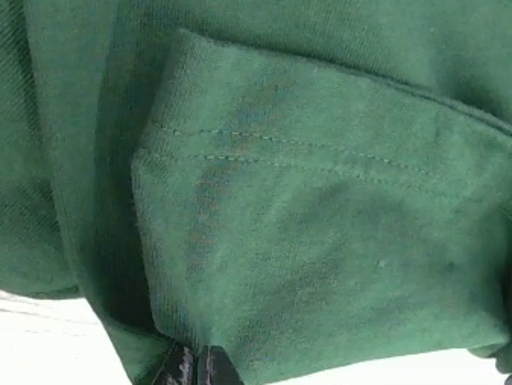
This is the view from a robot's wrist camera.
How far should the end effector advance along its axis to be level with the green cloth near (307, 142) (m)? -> Looks like 0.044 m.
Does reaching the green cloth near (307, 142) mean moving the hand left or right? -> Right, judging by the image.
